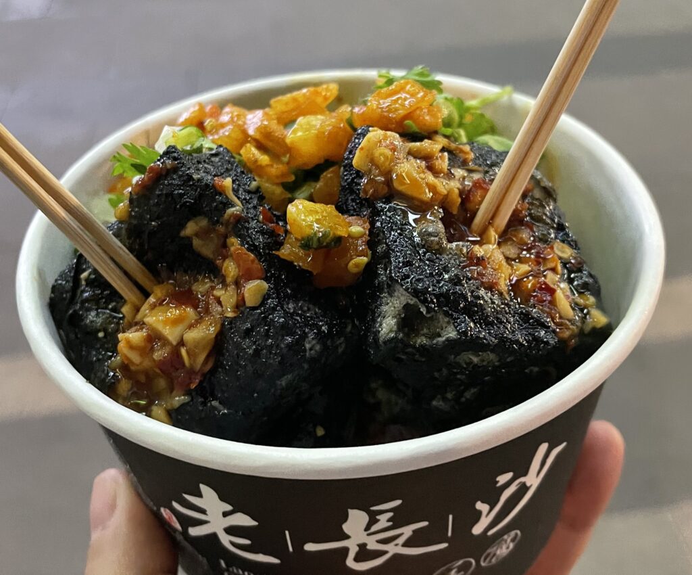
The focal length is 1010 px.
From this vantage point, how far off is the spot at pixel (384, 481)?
6.9 inches
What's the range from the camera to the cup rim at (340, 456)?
6.8 inches
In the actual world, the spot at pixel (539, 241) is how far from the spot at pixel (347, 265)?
1.6 inches
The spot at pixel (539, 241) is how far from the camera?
8.1 inches
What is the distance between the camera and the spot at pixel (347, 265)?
7.8 inches
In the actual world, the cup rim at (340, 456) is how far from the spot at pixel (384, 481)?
0.4 inches
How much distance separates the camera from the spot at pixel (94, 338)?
7.9 inches
